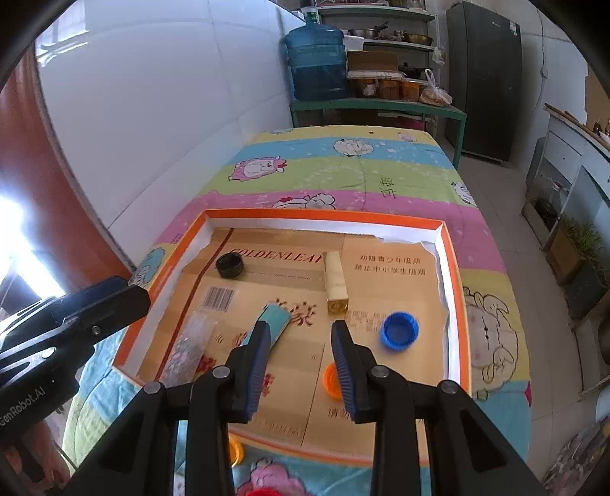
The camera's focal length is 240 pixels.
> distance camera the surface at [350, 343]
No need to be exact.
That's 10 cm.
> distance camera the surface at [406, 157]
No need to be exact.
That's 40 cm.
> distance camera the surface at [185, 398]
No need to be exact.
That's 7 cm.
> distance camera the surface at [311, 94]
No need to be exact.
That's 85 cm.
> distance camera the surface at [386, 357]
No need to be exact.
That's 17 cm.
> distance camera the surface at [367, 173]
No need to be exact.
That's 36 cm.
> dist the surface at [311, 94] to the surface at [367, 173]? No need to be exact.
Close to 80 cm.
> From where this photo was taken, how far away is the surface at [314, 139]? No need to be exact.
50 cm.
